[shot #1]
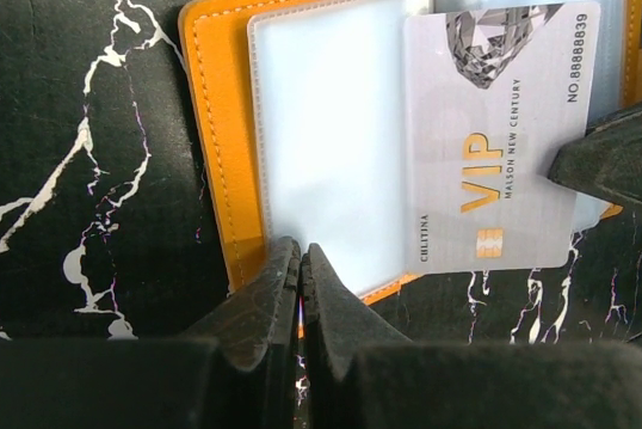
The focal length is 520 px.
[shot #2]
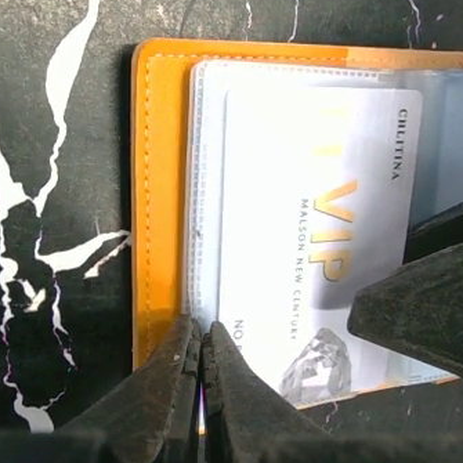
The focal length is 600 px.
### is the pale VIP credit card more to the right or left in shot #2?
right

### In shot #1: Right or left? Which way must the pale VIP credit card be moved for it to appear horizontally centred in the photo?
left

